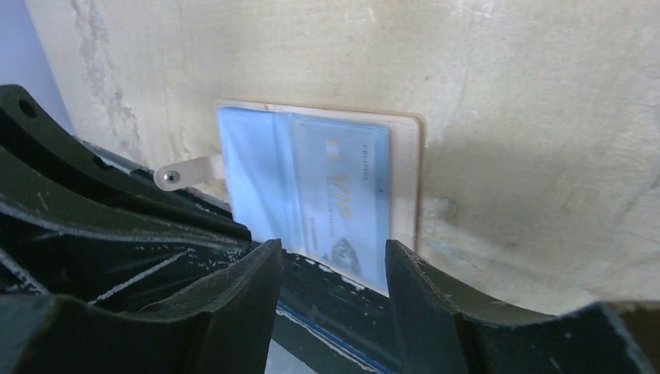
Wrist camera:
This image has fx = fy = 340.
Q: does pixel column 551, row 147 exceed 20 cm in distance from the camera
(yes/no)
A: no
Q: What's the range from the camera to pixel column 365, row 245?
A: 18.9 cm
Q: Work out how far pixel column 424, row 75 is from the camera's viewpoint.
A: 14.2 cm
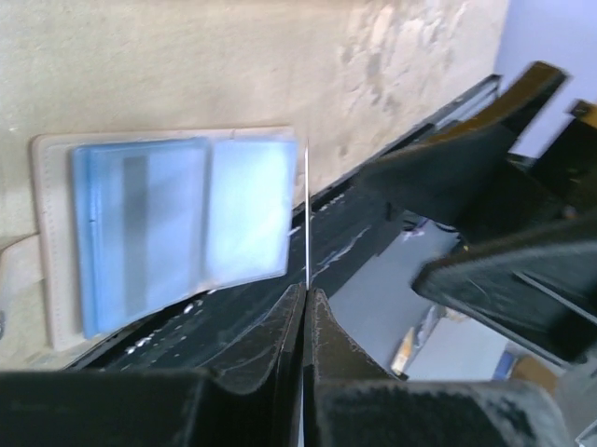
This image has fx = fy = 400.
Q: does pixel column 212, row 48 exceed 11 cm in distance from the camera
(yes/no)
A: yes
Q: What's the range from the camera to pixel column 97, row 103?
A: 17.5 cm
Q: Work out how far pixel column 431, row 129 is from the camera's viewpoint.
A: 49.8 cm
